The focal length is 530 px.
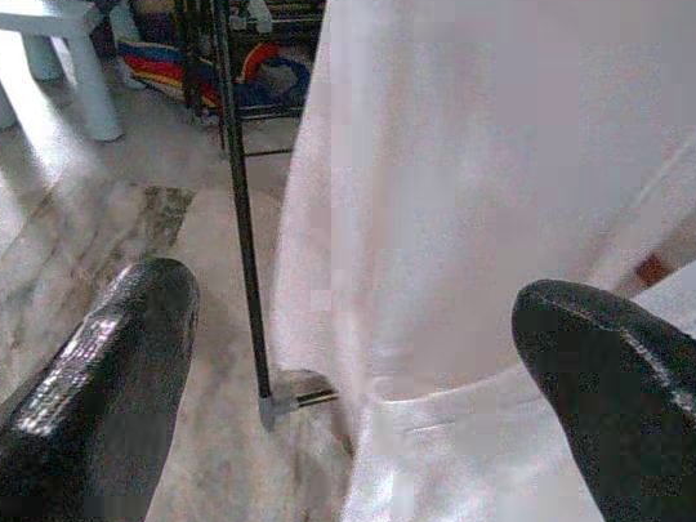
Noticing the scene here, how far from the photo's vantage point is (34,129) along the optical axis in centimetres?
114.7

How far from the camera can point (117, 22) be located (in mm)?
1110

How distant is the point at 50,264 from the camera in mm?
907

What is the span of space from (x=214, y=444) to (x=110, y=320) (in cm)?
72.8

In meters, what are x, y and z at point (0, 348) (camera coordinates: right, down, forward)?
(-0.543, 0.137, 0.795)

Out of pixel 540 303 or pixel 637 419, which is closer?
pixel 637 419

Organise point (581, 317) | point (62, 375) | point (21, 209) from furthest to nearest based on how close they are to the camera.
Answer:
point (21, 209) > point (581, 317) > point (62, 375)

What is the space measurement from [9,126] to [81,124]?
0.149 meters

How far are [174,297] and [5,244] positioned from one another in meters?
1.030

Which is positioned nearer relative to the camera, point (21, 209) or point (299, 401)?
point (299, 401)

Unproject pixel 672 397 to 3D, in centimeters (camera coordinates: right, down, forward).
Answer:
(4.0, 1.7, 6.4)

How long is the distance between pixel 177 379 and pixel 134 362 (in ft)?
0.077

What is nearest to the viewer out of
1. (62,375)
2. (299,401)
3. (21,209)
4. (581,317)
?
(62,375)

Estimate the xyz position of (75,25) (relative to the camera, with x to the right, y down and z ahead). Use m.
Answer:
(-0.512, -0.443, 0.967)

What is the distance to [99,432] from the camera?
0.059 metres

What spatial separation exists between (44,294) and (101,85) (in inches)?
18.11

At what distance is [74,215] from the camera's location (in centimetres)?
98.8

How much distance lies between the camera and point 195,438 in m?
0.737

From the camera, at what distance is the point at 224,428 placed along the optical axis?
75.1cm

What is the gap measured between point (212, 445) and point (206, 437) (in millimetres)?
15

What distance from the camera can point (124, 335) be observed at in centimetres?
6.8

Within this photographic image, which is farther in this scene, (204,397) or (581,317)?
(204,397)

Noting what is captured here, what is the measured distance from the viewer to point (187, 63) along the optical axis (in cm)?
102.7
